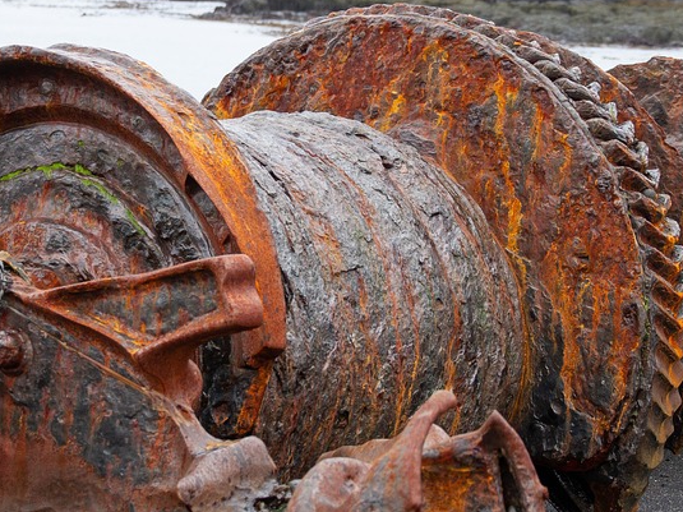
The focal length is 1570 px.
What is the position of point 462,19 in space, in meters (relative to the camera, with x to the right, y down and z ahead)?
(0.35, -0.67, 4.50)

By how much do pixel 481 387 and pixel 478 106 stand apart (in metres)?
0.80

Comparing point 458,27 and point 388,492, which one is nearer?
point 388,492

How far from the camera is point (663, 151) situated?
14.7 feet

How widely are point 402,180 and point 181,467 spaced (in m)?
1.39

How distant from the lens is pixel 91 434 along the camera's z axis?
2823 mm

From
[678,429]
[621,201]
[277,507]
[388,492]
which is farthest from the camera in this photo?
[678,429]

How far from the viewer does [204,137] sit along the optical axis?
3.04m

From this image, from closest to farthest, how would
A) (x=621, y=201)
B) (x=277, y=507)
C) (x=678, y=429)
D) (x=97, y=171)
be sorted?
(x=277, y=507)
(x=97, y=171)
(x=621, y=201)
(x=678, y=429)

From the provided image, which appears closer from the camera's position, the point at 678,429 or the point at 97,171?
the point at 97,171

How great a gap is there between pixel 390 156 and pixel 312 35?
703 mm

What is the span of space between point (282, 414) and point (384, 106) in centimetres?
143

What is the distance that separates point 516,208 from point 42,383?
164cm

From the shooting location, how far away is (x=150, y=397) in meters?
2.77

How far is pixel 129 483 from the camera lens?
2786mm

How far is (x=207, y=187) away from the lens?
115 inches

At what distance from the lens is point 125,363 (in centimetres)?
278

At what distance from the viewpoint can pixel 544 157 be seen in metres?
4.08

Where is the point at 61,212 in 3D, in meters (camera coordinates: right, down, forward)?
(-0.56, -0.09, 3.13)

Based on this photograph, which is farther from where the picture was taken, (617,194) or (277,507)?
(617,194)

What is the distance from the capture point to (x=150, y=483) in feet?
9.07

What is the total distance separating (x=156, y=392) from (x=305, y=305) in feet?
1.78

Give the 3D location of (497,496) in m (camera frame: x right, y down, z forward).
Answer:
(0.23, 0.36, 2.37)
